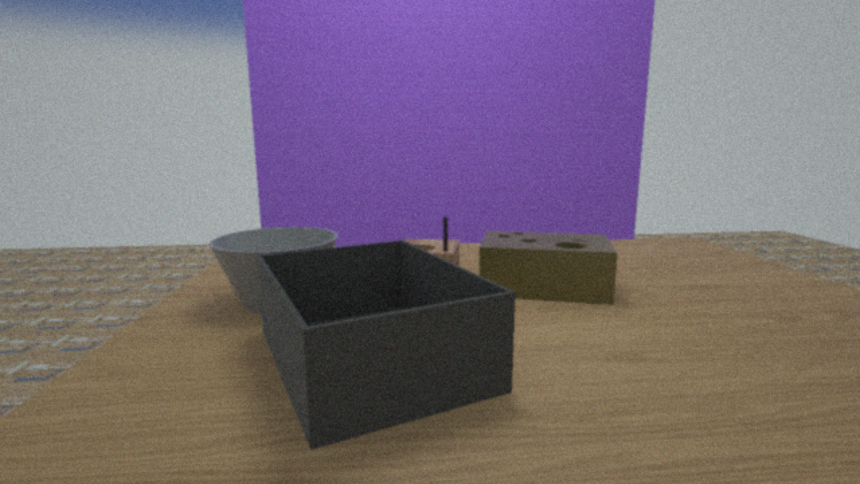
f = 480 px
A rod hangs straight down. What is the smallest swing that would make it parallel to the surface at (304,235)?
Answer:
19 deg
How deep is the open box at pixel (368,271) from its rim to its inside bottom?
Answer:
0.075 m
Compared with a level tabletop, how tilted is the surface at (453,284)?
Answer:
90 deg
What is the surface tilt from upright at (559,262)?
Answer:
0 deg
